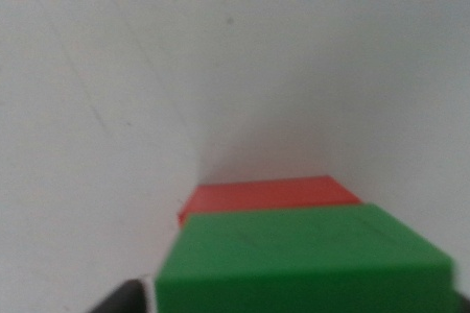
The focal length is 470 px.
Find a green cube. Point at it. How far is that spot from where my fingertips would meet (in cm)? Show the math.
Where the fingertips would meet: at (277, 311), depth ≈ 11.9 cm
Green cube: at (305, 291), depth ≈ 10.0 cm
Ahead = object depth - fingertip depth = 10.0 - 11.9 = -1.9 cm
Right of the fingertips ≈ 0.5 cm
Down from the fingertips ≈ -0.9 cm
Straight-line distance = sqrt(ahead^2 + right^2 + down^2) = sqrt((-1.9)^2 + 0.5^2 + (-0.9)^2) = 2.2 cm
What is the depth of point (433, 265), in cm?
11.7
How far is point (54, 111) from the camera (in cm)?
17.0
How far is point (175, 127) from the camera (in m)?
0.17
